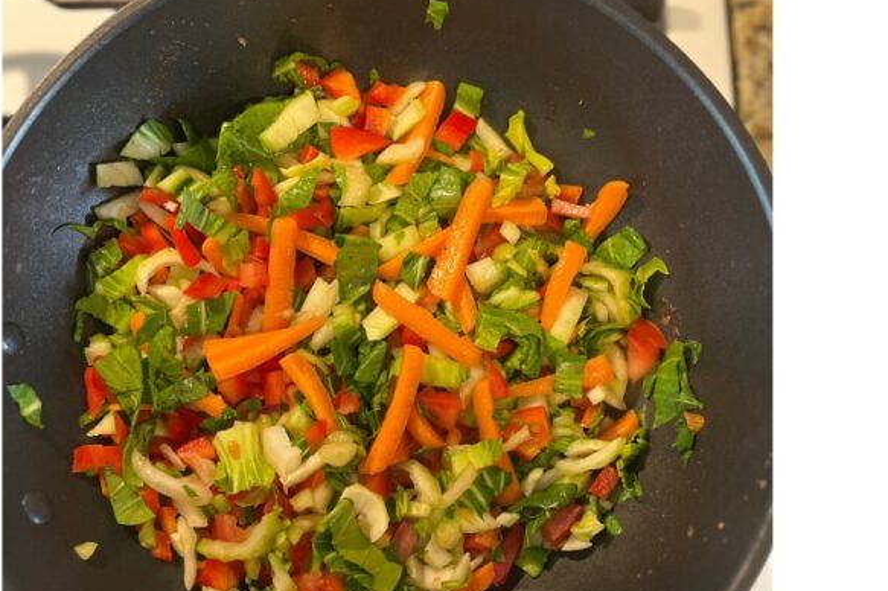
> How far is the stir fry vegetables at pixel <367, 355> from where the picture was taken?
I'd say 53.6 cm.
